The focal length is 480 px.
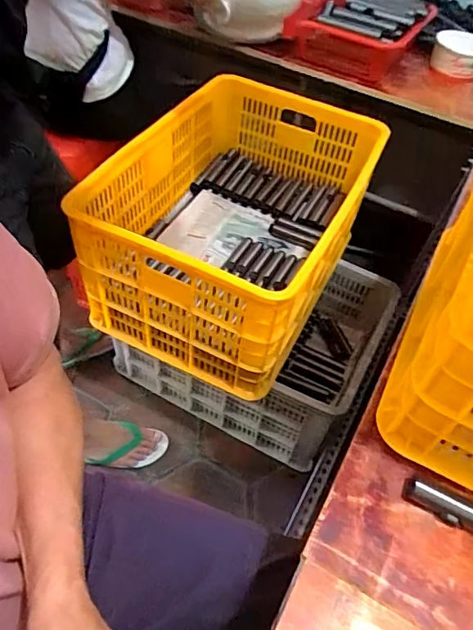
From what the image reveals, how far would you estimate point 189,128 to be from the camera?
42.11 inches

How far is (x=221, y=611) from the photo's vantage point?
0.56 metres

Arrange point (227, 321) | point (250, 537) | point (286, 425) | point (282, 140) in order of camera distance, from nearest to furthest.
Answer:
point (250, 537)
point (227, 321)
point (286, 425)
point (282, 140)

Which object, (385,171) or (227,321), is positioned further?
(385,171)

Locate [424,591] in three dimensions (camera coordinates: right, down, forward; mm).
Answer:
(172, 253, 442)

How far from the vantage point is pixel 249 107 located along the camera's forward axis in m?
1.17

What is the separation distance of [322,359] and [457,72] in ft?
2.41

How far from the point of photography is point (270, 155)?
47.74 inches

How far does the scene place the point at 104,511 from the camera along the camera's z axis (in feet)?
1.93

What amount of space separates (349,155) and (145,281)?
1.985 feet

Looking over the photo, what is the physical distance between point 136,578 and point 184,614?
0.226ft

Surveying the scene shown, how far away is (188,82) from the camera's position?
1432mm

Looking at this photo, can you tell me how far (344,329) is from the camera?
4.359ft

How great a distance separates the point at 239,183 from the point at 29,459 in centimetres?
90.2

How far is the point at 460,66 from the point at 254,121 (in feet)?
1.55

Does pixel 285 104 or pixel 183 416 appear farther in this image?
pixel 183 416

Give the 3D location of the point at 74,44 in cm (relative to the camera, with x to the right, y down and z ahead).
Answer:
(-33.2, -55.6, 99.5)

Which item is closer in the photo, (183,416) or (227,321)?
(227,321)

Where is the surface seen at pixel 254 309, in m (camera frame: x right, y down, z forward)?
(0.029, -0.008, 0.754)

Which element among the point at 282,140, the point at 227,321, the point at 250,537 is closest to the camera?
the point at 250,537

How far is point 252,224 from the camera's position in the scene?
1132 millimetres

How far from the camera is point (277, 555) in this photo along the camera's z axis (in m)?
0.58

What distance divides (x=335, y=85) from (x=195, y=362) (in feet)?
2.33
